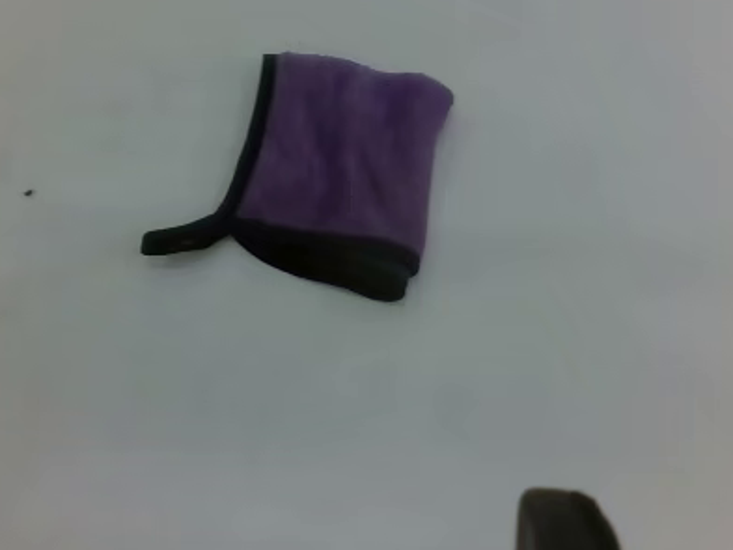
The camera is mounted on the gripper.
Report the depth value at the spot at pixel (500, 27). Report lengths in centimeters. From where the picture was taken, the spot at pixel (500, 27) is about 63.7 cm away.
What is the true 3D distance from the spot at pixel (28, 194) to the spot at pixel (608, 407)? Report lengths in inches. The spot at pixel (28, 194) and the spot at pixel (608, 407) are 12.0 in apart.
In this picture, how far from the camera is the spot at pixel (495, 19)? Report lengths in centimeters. In camera coordinates, the spot at pixel (495, 19) has a depth of 64.0 cm.
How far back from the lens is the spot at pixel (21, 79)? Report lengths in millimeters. The spot at pixel (21, 79) appears at a camera distance of 615 mm.
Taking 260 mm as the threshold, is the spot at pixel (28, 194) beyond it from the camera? yep
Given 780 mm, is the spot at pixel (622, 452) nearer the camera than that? yep
